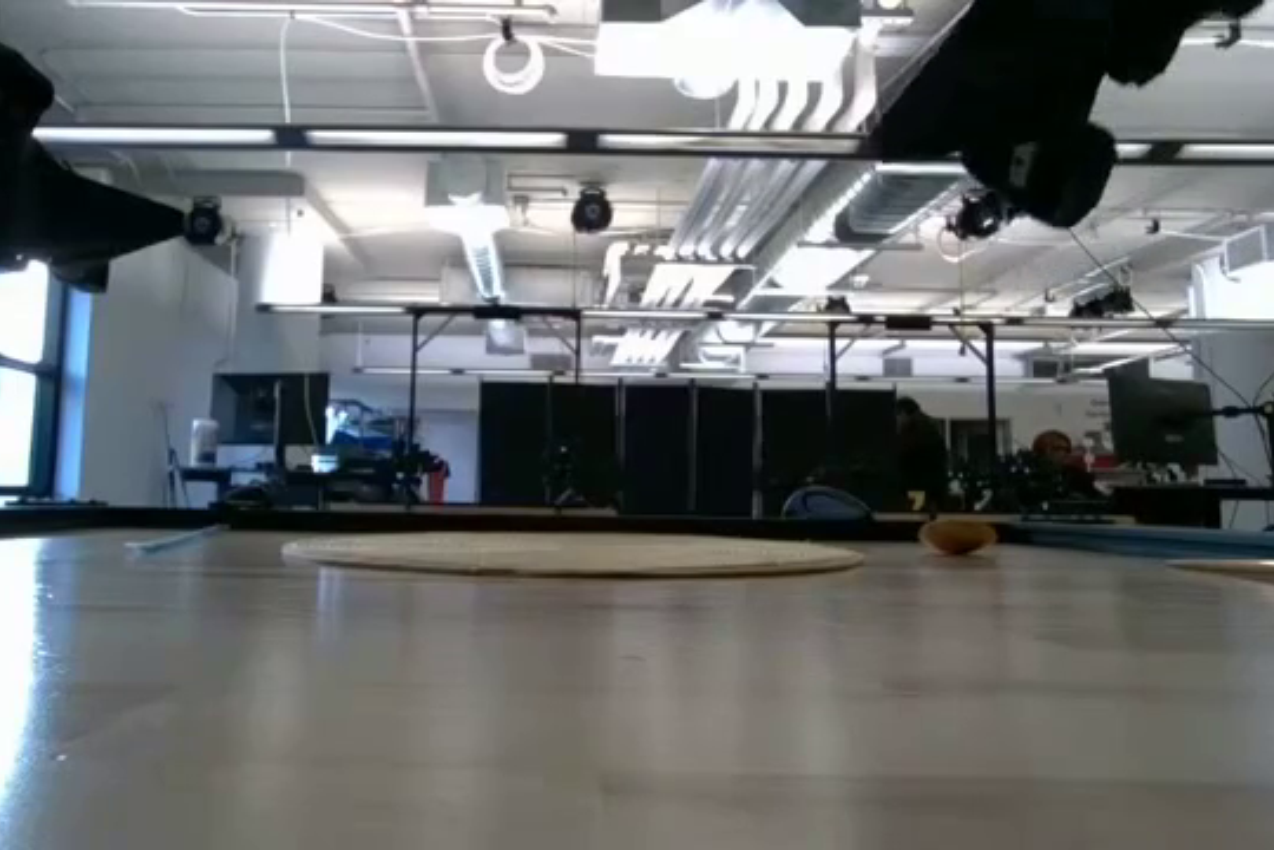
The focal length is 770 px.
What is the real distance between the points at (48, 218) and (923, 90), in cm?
40.8
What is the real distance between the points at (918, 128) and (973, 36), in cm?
3.8
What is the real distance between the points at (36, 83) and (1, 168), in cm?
7.8
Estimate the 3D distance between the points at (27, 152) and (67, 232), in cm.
4.0
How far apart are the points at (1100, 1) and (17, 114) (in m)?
0.493
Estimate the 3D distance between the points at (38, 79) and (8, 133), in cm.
3.4
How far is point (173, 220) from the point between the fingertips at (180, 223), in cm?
0.5
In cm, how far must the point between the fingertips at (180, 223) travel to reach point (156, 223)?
1.2
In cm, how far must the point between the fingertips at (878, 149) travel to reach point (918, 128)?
1.5
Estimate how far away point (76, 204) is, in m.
0.396
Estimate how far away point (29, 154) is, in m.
0.379
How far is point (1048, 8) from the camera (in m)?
0.264
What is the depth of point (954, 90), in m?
0.275
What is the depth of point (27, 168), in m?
0.379
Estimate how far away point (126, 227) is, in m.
0.401
